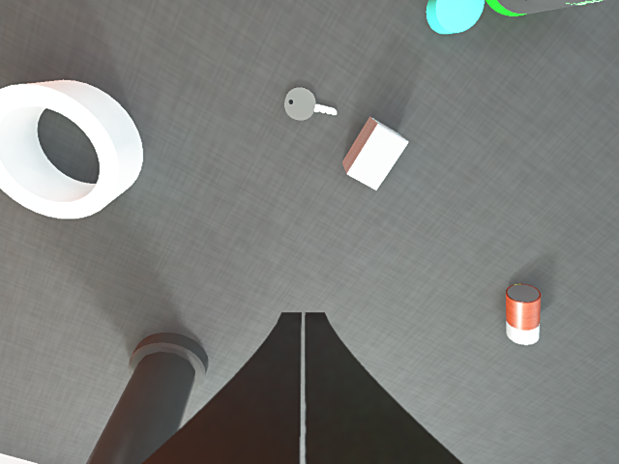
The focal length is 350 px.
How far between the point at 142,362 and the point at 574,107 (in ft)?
1.65

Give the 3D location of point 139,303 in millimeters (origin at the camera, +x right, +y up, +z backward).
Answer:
(-191, -80, -399)

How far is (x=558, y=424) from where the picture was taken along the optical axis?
51.7 centimetres

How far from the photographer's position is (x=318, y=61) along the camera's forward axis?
294 mm

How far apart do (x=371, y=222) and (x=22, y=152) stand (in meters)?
0.32

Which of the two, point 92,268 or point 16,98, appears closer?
point 16,98

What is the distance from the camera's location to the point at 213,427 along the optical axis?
2.42 inches

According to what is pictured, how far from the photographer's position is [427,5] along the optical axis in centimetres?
27.8

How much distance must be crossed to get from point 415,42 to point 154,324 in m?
0.40

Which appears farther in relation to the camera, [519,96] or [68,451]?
[68,451]

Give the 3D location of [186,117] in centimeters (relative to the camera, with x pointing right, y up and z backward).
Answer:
(-10.8, 10.1, -31.1)

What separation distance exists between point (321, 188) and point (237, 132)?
0.305 feet

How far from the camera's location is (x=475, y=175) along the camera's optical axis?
1.123 ft

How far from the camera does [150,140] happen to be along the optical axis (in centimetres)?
31.9

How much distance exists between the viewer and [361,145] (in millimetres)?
297

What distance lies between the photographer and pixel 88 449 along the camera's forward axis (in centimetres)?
51.3

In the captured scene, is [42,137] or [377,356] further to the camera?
[377,356]

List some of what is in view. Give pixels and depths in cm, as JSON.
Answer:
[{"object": "cylinder", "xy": [453, 14], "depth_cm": 26.3}, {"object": "block", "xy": [373, 153], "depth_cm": 29.1}, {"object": "key", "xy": [304, 104], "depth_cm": 30.6}, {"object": "battery", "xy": [522, 313], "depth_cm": 38.1}]
